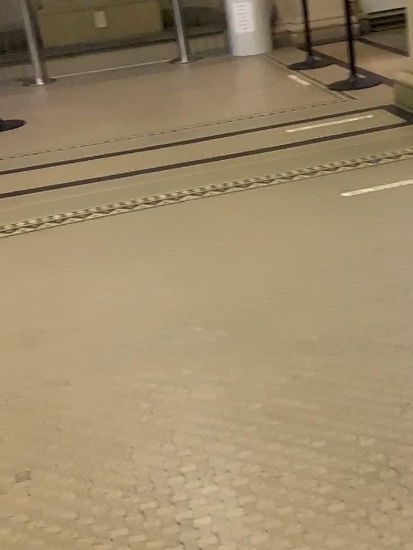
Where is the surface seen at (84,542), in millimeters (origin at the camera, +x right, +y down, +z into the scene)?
(-283, 628, 2226)

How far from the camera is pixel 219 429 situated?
261 centimetres

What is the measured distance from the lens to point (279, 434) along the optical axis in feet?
8.33

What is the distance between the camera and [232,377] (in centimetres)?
289

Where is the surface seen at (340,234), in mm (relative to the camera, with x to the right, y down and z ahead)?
(580, -172, 3947)

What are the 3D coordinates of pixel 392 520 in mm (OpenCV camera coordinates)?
(427, 563, 2109)

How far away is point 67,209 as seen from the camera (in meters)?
4.96

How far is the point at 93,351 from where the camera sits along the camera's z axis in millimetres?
3224

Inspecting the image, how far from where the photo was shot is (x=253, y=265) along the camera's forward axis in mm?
3763

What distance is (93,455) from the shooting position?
102 inches

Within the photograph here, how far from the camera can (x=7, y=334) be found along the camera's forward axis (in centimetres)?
347

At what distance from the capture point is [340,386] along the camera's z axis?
2727 mm
